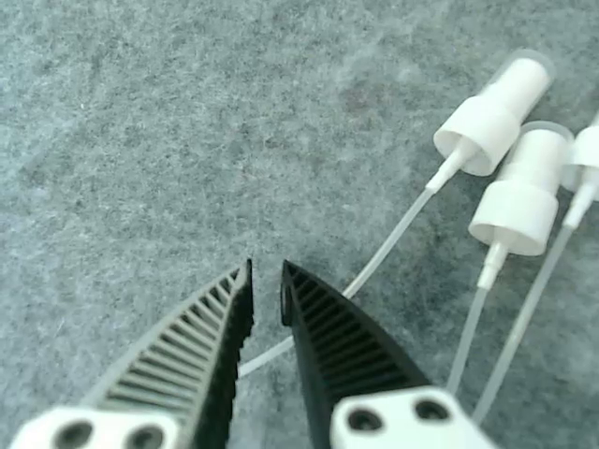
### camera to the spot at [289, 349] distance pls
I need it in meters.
0.140 meters

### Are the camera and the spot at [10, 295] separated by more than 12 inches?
nope

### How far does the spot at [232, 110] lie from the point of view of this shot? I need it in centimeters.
15.7 centimeters

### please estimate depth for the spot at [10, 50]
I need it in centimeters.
16.8 centimeters

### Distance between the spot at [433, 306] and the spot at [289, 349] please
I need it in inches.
2.0 inches

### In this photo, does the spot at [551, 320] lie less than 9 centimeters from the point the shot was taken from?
nope

